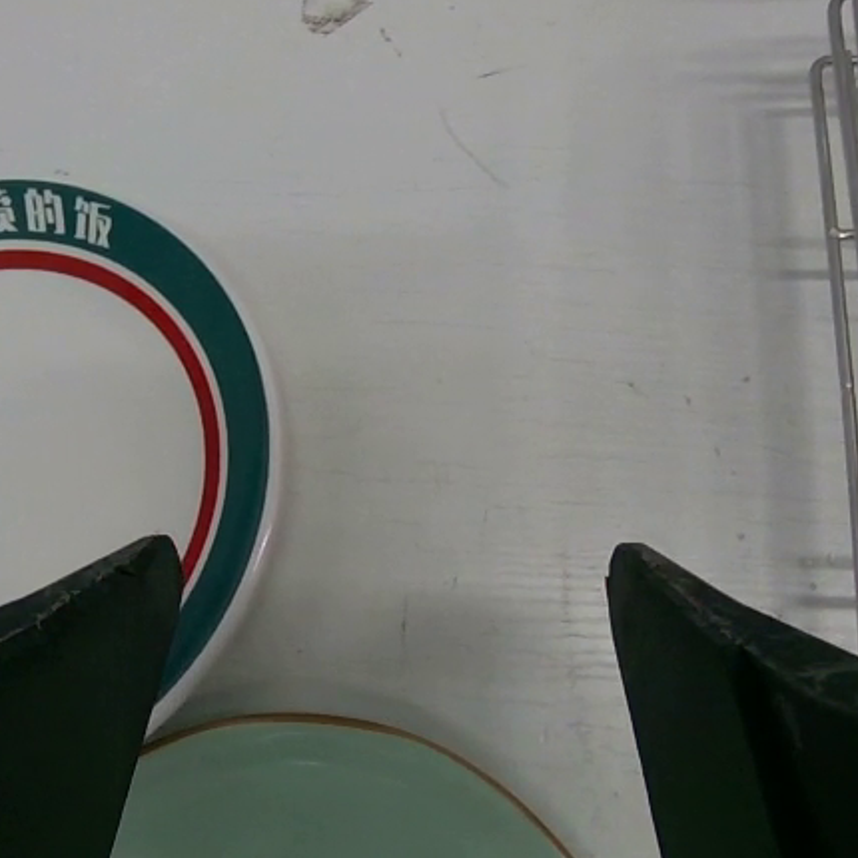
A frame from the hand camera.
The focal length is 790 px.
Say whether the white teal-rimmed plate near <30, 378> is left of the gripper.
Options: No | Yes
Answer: Yes
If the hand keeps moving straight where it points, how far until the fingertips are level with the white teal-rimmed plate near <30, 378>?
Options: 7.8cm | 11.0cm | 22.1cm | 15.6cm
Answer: 11.0cm
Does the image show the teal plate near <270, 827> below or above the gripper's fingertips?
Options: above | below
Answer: below
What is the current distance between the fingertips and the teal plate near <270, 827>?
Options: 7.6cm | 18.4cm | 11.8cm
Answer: 11.8cm
